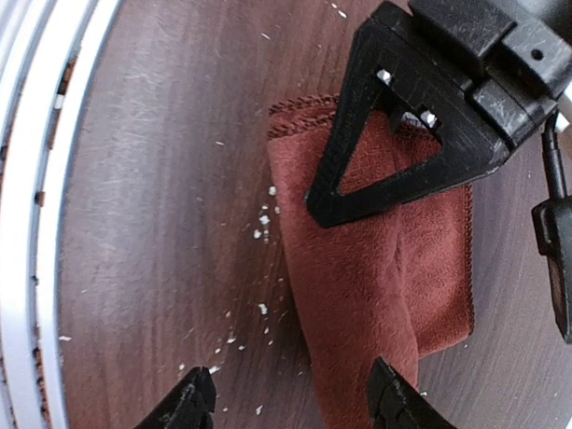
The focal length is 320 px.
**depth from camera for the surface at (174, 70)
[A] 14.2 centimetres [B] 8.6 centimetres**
[A] 14.2 centimetres

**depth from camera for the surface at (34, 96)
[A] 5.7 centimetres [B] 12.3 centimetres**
[B] 12.3 centimetres

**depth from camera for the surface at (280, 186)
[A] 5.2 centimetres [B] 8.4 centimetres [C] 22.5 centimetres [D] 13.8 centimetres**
[D] 13.8 centimetres

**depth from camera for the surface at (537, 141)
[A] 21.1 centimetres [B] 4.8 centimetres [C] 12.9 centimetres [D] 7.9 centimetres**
[A] 21.1 centimetres

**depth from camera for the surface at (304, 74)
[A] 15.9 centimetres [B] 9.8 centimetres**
[A] 15.9 centimetres

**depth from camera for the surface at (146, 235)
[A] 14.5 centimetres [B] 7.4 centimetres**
[A] 14.5 centimetres

